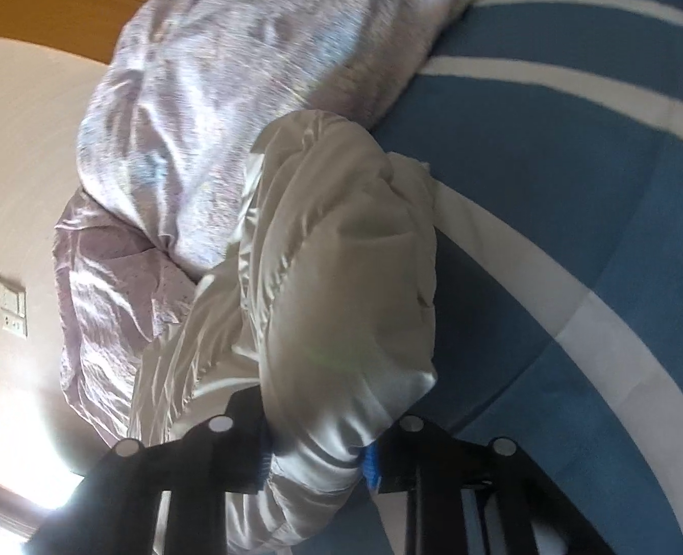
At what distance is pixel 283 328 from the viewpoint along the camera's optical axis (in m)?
0.095

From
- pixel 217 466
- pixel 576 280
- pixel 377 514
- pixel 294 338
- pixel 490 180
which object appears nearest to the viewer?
pixel 217 466

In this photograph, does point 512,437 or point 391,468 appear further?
point 512,437

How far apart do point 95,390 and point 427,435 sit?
2.139 feet

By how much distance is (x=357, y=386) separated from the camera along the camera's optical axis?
8.3 centimetres

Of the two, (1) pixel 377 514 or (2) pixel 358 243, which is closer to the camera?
(2) pixel 358 243

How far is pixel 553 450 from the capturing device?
0.308ft

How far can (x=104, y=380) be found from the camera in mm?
434

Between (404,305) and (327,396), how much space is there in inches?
1.36

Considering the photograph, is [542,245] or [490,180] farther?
[490,180]

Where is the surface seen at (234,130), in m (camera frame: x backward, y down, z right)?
(-0.270, -0.144, -0.101)

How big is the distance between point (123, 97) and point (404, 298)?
383mm

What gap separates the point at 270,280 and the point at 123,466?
77 mm

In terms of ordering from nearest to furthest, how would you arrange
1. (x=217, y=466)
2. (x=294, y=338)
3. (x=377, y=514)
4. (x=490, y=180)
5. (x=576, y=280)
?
(x=217, y=466) → (x=294, y=338) → (x=576, y=280) → (x=377, y=514) → (x=490, y=180)

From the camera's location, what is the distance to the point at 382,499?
14.5 centimetres

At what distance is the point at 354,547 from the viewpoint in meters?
0.139

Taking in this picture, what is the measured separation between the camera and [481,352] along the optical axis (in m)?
0.142

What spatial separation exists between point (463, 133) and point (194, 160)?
0.284 meters

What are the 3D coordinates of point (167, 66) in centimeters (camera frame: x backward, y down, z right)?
(-23.5, -22.3, -17.5)

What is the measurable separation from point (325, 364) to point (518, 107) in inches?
8.03

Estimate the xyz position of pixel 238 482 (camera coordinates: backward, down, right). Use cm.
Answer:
(-6.9, 5.6, -2.7)

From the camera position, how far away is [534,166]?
148mm

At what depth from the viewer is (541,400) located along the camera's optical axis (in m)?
0.109
